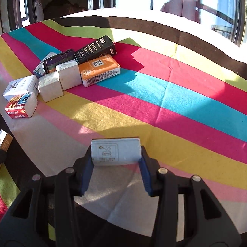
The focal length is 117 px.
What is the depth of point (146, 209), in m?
0.086
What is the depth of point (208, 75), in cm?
18.1
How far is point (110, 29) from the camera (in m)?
0.235
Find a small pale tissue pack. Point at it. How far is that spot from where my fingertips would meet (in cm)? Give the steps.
Where the fingertips would meet: at (117, 151), depth ≈ 12.9 cm
Small pale tissue pack: at (115, 149), depth ≈ 10.1 cm
Forward = object depth - fingertip depth = 10.1 - 12.9 = -2.8 cm
Right of the fingertips ≈ -0.2 cm
Down from the fingertips ≈ -1.0 cm
Total distance = √(forward² + right² + down²) = √((-2.8)² + (-0.2)² + (-1.0)²) = 3.0 cm
